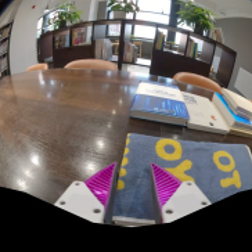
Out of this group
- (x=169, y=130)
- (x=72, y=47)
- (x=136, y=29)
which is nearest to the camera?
(x=169, y=130)

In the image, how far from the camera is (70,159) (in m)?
0.206

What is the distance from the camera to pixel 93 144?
9.44 inches

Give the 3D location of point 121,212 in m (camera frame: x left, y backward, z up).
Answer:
(0.008, -0.135, -0.120)

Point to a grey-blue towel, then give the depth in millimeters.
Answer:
[198, 168], 190 millimeters

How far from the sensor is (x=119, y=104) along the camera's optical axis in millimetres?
356

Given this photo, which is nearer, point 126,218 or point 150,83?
point 126,218

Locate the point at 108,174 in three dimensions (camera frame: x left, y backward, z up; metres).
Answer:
(0.019, -0.123, -0.053)

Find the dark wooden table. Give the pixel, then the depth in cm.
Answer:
(53, 115), 29.7 cm

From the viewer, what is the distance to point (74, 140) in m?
0.242

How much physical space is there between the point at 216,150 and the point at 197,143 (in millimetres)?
57

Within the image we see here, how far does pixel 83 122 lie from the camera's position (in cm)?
28.7

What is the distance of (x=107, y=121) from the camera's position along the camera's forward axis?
0.974ft

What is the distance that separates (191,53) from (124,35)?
80.6cm

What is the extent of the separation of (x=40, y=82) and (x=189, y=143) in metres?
0.692

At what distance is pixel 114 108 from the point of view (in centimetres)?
33.8

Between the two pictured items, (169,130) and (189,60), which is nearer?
(169,130)

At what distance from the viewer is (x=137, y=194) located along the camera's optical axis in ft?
0.518

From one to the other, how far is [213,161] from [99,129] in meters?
0.267
